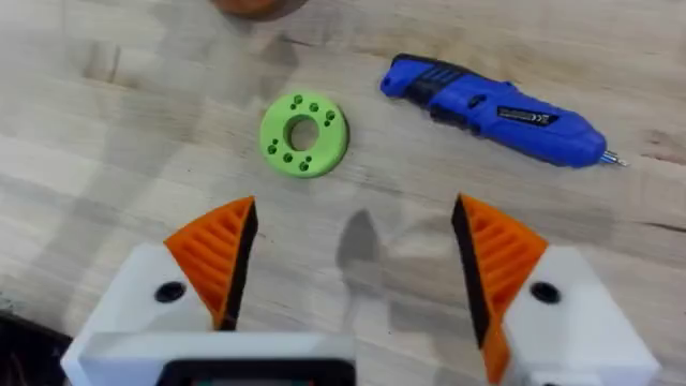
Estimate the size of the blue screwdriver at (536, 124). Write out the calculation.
Actual size ~ 22.1 cm
Edge pixels: (389, 70), (616, 154)
Size in the image = sqrt((616 - 389)**2 + (154 - 70)**2) = 242 px
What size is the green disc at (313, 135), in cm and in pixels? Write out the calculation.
Actual size ~ 9.1 cm
Edge pixels: (260, 131), (348, 138)
Size in the image = sqrt((348 - 260)**2 + (138 - 131)**2) = 88 px
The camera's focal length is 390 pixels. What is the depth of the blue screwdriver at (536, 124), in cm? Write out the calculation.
Depth = focal length * actual size / size in the image = 390 * 22.1 / 242 = 35.6 cm
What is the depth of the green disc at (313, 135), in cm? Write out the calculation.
Depth = focal length * actual size / size in the image = 390 * 9.1 / 88 = 40.3 cm
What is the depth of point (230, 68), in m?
0.440
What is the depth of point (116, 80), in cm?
46.4
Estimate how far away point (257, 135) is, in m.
0.426
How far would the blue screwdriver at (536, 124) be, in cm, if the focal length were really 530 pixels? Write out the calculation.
Depth = focal length * actual size / size in the image = 530 * 22.1 / 242 = 48.4 cm
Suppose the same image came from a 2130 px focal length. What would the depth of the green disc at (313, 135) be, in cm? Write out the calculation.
Depth = focal length * actual size / size in the image = 2130 * 9.1 / 88 = 220.3 cm
